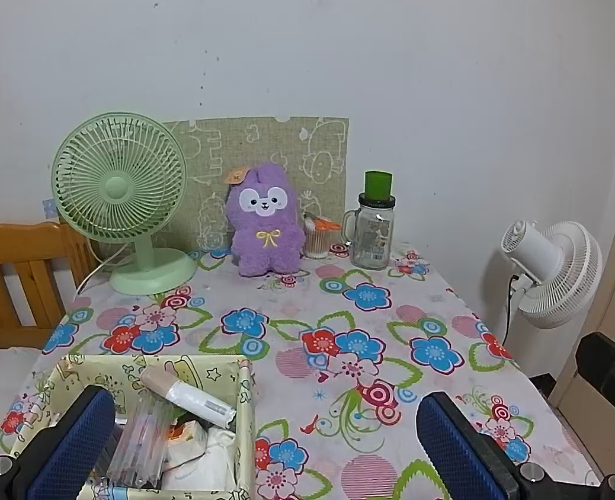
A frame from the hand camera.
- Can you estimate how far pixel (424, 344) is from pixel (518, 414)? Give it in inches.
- roughly 7.1 inches
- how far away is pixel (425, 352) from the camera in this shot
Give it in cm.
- Pixel (425, 352) sits about 49.0 centimetres away.
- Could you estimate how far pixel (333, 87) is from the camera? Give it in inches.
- 27.9 inches, roughly.
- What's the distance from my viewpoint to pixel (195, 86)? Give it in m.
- 0.656 metres.
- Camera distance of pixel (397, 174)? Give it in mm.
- About 812 millimetres from the camera.
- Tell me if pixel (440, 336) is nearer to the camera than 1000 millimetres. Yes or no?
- Yes.
